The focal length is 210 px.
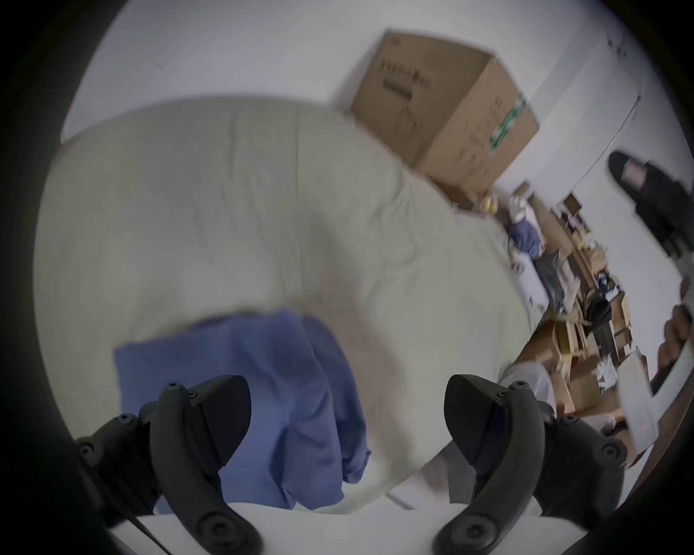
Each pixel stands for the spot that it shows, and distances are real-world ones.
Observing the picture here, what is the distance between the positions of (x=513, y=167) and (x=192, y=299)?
99.56 inches

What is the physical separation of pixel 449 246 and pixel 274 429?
0.46 metres

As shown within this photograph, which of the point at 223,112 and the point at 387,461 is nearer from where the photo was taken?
the point at 387,461

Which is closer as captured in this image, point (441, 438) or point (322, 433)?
point (322, 433)

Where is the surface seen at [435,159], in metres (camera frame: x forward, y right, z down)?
(0.590, 0.292, -0.396)

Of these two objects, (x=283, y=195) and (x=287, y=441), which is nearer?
(x=287, y=441)

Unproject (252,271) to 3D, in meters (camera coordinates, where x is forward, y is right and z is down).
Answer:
(0.235, -0.113, -0.007)

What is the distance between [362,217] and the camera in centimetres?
36.7

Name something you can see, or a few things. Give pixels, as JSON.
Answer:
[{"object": "shirt", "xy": [262, 378]}]

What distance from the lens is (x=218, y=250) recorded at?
0.754 feet

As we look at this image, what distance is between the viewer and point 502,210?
808mm

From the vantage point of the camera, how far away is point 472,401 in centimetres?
6.8

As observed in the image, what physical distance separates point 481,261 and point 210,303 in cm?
58.0

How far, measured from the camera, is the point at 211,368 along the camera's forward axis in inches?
6.02

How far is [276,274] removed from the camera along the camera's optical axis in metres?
0.24

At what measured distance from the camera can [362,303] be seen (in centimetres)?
27.2

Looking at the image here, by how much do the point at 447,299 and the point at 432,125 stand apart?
55.1cm

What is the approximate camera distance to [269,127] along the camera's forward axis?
44.2 centimetres
